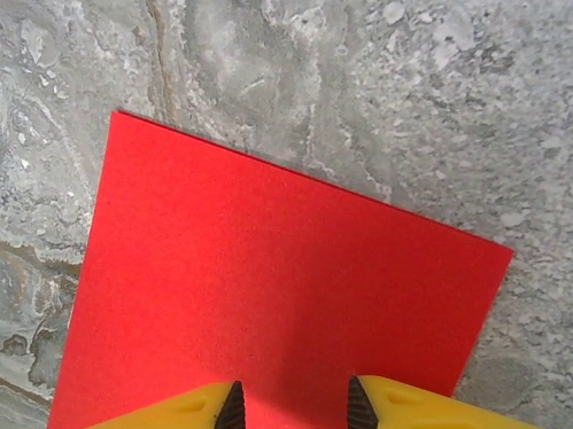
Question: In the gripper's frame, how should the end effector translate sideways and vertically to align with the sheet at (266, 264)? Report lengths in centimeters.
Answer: left: 1; up: 2

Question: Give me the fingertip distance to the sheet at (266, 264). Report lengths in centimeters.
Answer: 3

